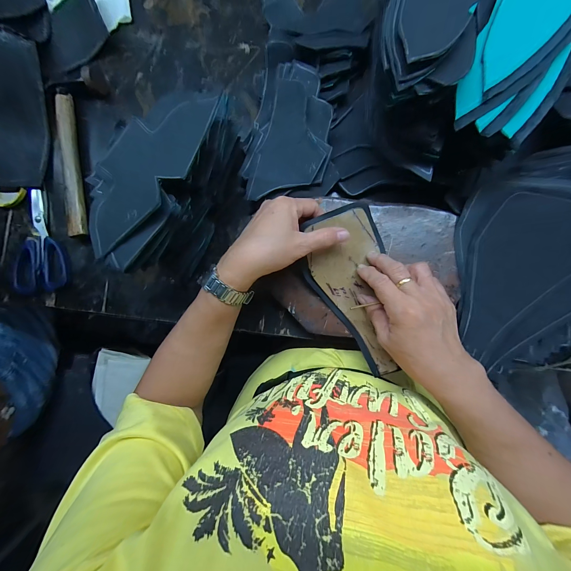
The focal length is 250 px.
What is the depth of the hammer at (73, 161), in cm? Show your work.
Edge pixels: (93, 64), (68, 236)
Physical size parallel to the image plane ≈ 25.4 cm
Size in the image = √((93 - 68)² + (236 - 64)²) = 174 px
Depth = focal length · physical size / size in the image = 250 · 25.4 / 174 = 36.5 cm
